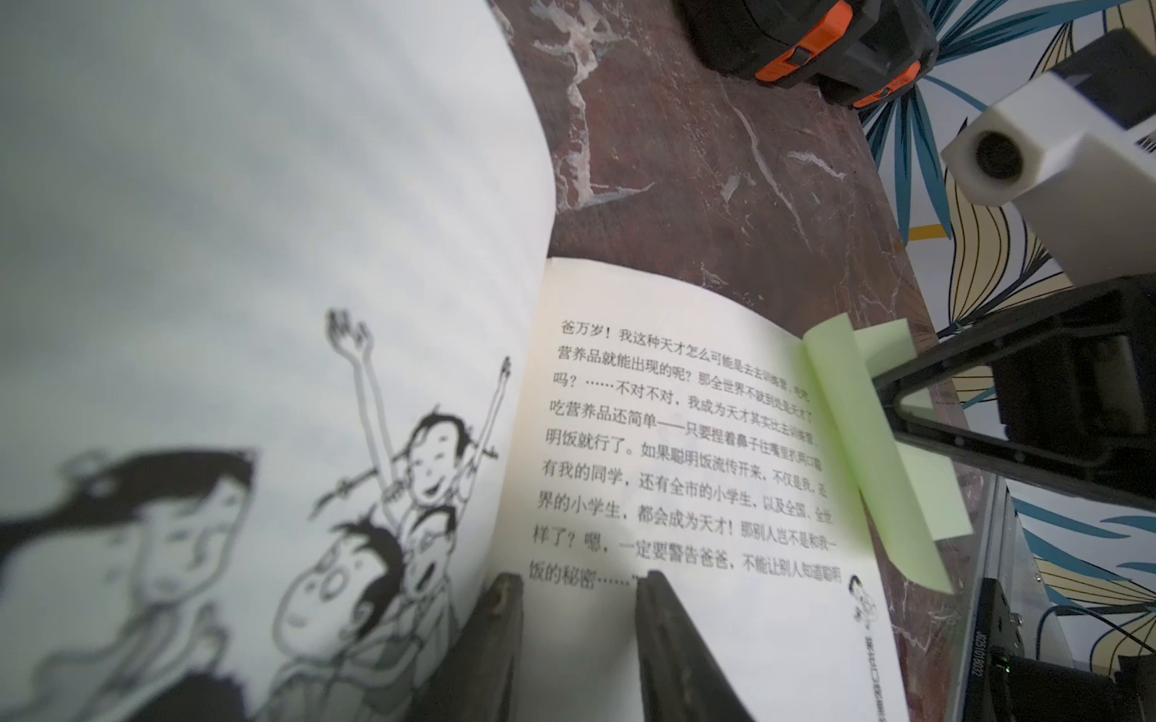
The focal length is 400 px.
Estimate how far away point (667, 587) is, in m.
0.09
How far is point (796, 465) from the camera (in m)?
0.15
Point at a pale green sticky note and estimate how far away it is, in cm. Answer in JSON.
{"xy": [828, 342], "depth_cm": 15.7}
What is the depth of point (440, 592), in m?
0.08
